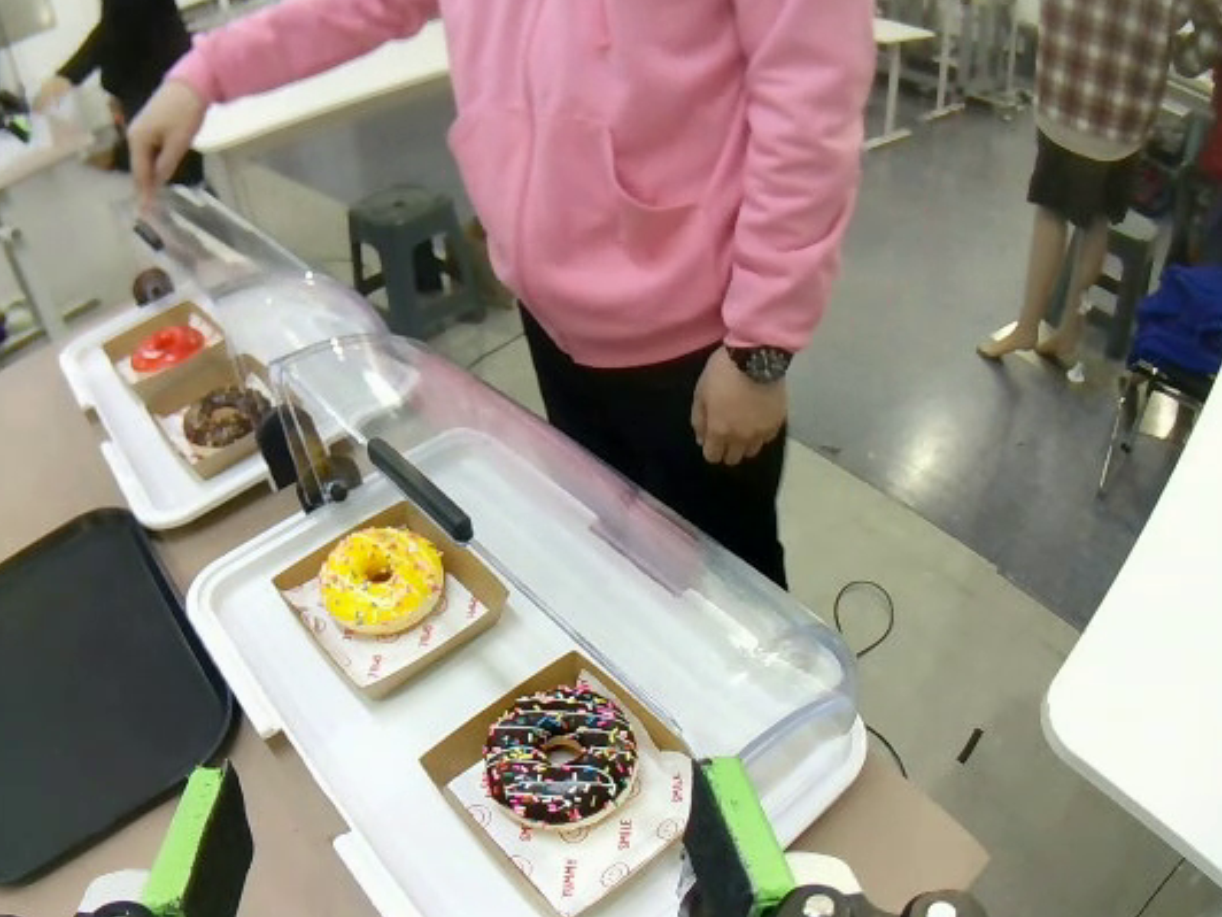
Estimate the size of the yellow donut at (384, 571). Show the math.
True size ≈ 9.1 cm
Edge pixels: (320, 581), (442, 581)
Size in pixels = 442 - 320 = 122 px
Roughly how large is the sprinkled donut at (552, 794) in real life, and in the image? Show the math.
True size ≈ 9.4 cm
Edge pixels: (486, 779), (634, 740)
Size in pixels = √((634 - 486)² + (779 - 740)²) = 153 px
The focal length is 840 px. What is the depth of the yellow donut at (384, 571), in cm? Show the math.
Distance from the camera = focal length · true size / size in pixels = 840 · 9.1 / 122 = 62.7 cm
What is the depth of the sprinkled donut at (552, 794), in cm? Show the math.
Distance from the camera = focal length · true size / size in pixels = 840 · 9.4 / 153 = 51.6 cm
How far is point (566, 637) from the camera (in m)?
0.582
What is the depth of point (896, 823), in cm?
47.3
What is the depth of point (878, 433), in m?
1.945
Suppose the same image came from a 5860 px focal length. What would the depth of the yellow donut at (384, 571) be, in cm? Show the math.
Distance from the camera = focal length · true size / size in pixels = 5860 · 9.1 / 122 = 437.1 cm
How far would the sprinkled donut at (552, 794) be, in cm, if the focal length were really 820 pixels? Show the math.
Distance from the camera = focal length · true size / size in pixels = 820 · 9.4 / 153 = 50.4 cm
